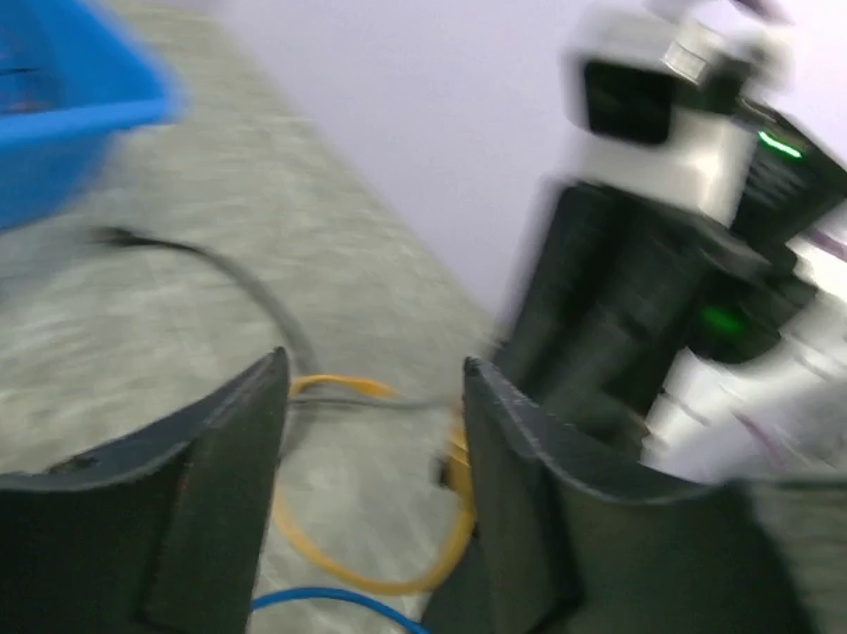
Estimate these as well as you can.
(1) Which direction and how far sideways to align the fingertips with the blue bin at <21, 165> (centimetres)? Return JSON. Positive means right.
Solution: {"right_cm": -21.2}
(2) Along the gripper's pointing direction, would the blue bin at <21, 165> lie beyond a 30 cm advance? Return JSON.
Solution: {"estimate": false}
